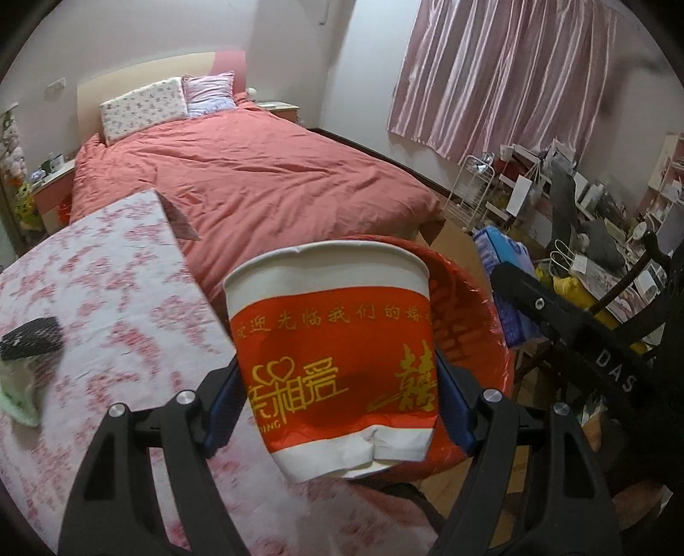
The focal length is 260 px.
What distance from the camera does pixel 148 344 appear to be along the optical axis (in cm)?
16.8

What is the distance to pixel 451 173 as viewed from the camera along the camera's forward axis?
2.120 m

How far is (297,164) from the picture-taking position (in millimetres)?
1034

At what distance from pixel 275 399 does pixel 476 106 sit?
2373 mm

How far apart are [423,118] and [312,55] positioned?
1.399 metres

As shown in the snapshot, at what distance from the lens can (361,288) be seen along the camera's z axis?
87 mm

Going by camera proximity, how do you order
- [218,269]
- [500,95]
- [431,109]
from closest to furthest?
[218,269], [500,95], [431,109]

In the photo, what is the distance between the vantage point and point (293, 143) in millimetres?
1215

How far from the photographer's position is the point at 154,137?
1.144 meters

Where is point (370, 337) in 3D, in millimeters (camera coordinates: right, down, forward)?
(9, 18, 82)

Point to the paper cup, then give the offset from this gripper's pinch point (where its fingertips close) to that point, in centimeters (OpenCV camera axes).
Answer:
[334,342], offset (-0.2, -1.5, -5.0)

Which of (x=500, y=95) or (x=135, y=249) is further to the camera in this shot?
(x=500, y=95)

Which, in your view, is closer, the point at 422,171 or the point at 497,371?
the point at 497,371

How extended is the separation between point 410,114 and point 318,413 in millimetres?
2564

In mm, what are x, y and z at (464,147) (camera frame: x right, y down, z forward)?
(1047, -1123, 1860)

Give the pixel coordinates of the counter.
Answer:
(107, 278)

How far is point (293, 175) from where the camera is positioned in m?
0.961

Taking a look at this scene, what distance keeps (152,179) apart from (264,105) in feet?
5.257

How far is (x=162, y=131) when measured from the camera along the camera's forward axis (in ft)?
3.942
